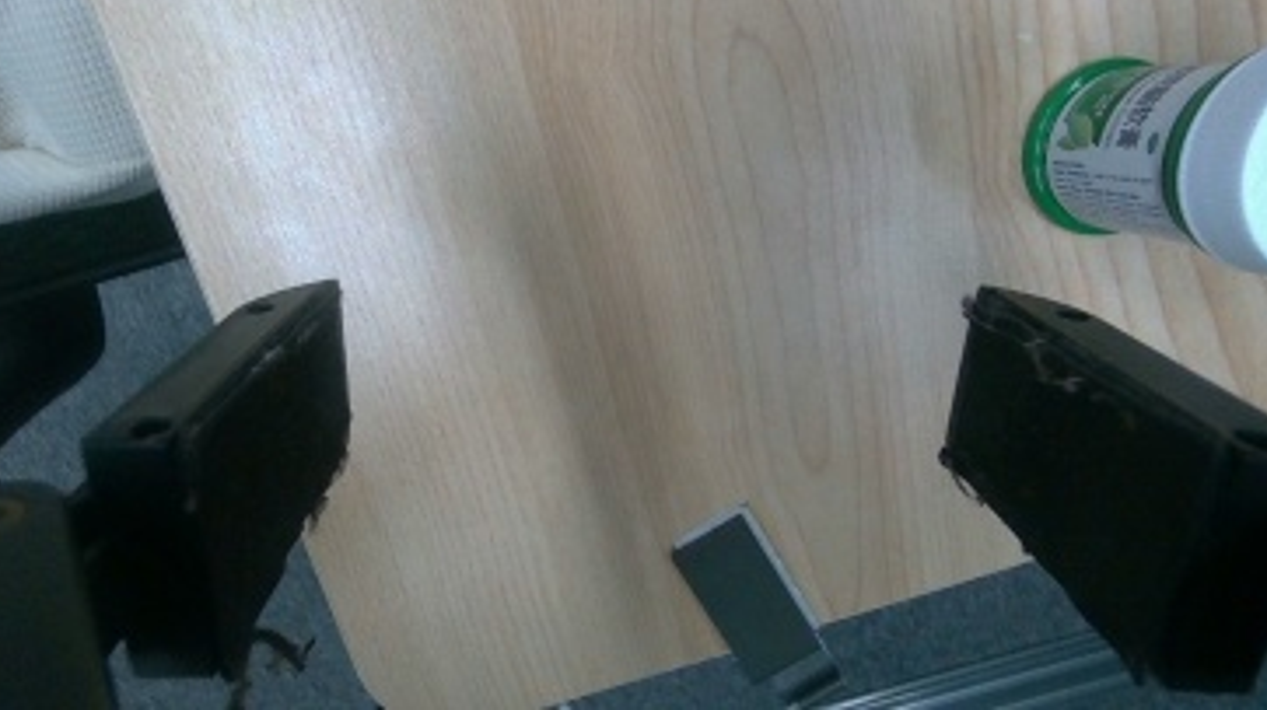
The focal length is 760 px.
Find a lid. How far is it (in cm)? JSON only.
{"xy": [1247, 176], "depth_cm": 11.9}
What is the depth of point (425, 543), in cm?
17.9
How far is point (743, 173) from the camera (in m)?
0.167
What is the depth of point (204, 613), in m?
0.068
